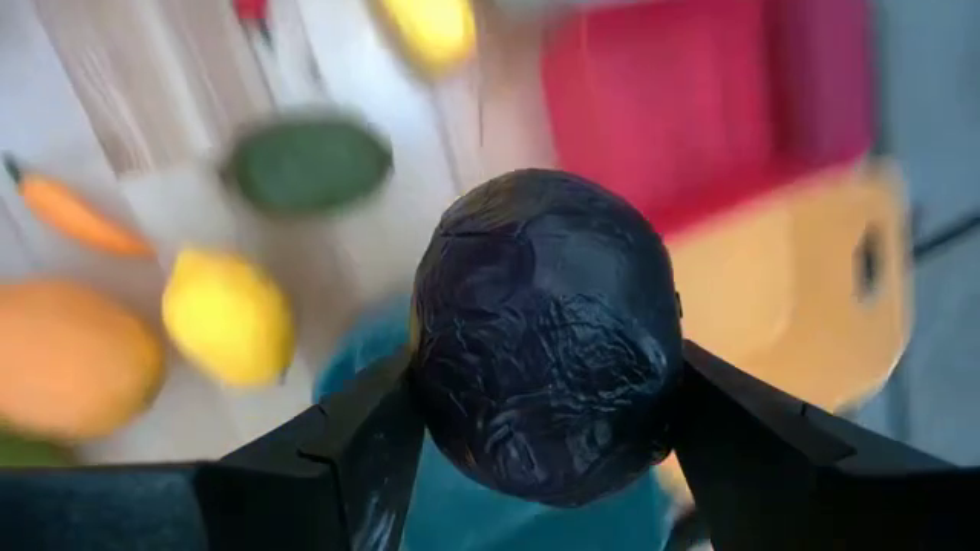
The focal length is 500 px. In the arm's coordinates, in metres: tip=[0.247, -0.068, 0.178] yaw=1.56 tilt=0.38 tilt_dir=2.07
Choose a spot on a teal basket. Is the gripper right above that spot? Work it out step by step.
Teal basket: at (464, 518)
Going straight down, the gripper lands at: (544, 362)
Error right in the picture ≈ 0.033 m (as if seen from straight overhead; perspective puts the point's pixel left of the landing spot)
Error up in the picture ≈ -0.175 m
Picture right, in the arm's axes = (cos(yaw), sin(yaw)) = (cos(1.56), sin(1.56)) = (0.011, 1.000)
Picture up, in the arm's axes = (-sin(yaw), cos(yaw)) = (-1.000, 0.011)
Move = error right * picture right + error up * picture up = 0.033 * (0.011, 1.000) + (-0.175) * (-1.000, 0.011) = (0.175, 0.031) m
Goal = tip + move = (0.247, -0.068) + (0.175, 0.031) = (0.422, -0.037) m
Length of the move = sqrt(0.175^2 + 0.031^2) = 0.178 m
Lined up (within 0.02 m)? 0.178 >= 0.02, so no
